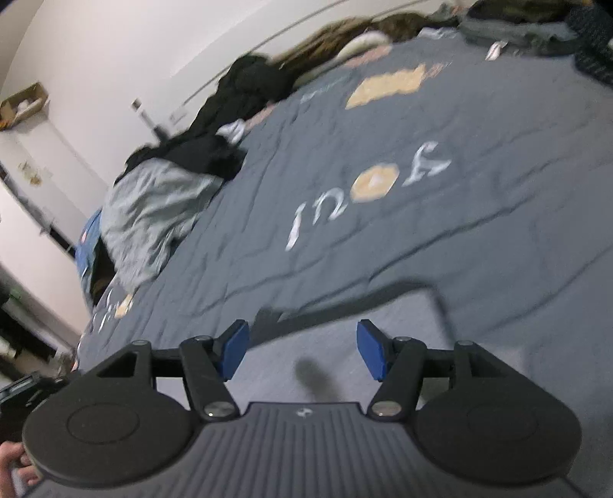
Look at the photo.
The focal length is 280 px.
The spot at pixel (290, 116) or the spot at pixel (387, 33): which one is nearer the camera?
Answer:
The spot at pixel (290, 116)
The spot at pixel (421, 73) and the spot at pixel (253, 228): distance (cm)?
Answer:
Approx. 50.0 cm
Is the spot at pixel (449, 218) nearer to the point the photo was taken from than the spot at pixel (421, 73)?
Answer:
Yes
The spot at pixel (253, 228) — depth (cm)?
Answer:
Approx. 39.1 cm
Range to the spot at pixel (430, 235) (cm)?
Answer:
Approx. 21.4 cm
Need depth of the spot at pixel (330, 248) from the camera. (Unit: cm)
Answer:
Approx. 27.3 cm
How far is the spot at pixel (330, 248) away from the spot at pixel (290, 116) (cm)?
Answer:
Approx. 62.9 cm
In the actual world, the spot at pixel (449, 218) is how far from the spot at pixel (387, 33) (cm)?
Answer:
Approx. 120.0 cm
